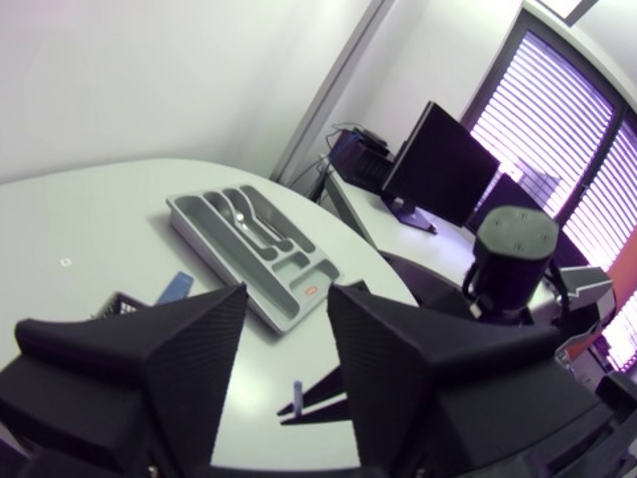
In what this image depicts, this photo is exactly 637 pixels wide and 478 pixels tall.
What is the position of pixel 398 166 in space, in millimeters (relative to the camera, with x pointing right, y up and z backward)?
(344, 300, -1219)

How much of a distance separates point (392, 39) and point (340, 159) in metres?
0.983

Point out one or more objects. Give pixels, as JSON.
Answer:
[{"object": "organizer", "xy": [254, 246]}]

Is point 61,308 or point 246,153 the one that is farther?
point 246,153

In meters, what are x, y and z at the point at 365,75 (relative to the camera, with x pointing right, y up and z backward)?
(0.312, 0.996, -1.642)

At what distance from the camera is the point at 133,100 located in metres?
0.564

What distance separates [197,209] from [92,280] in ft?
0.973

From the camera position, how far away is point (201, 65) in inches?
26.16

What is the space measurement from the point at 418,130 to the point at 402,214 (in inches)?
18.07

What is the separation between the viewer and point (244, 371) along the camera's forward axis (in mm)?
431

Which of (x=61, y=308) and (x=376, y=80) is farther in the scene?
(x=376, y=80)

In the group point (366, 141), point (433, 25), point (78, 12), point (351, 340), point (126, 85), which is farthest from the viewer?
point (433, 25)

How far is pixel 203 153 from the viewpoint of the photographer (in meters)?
0.940

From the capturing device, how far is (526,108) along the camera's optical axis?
5.636ft

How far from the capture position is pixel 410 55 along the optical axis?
1.828 m

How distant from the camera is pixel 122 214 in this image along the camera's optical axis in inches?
20.51

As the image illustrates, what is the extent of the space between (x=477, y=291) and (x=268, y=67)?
0.982m

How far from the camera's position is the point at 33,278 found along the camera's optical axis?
1.000 ft
